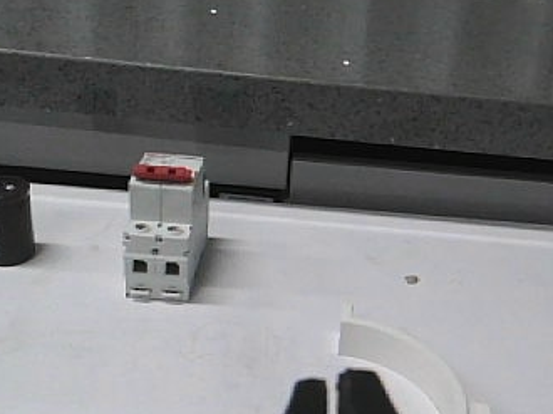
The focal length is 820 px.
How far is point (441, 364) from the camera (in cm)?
40.6
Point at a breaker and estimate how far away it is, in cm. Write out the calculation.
Pixel: (166, 186)
Edges: (162, 298), (169, 154)
Apparent size = √((169 − 162)² + (298 − 154)²) = 144 px
Actual size ≈ 8.2 cm
Depth = focal length × actual size ÷ apparent size = 820 × 8.2 ÷ 144 = 46.7 cm
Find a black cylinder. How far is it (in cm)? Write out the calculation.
Pixel: (2, 198)
Edges: (0, 176), (8, 266)
Apparent size = √((8 − 0)² + (266 − 176)²) = 90 px
Actual size ≈ 5.4 cm
Depth = focal length × actual size ÷ apparent size = 820 × 5.4 ÷ 90 = 49.2 cm
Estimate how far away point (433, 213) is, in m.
0.599
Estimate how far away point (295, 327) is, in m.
0.458
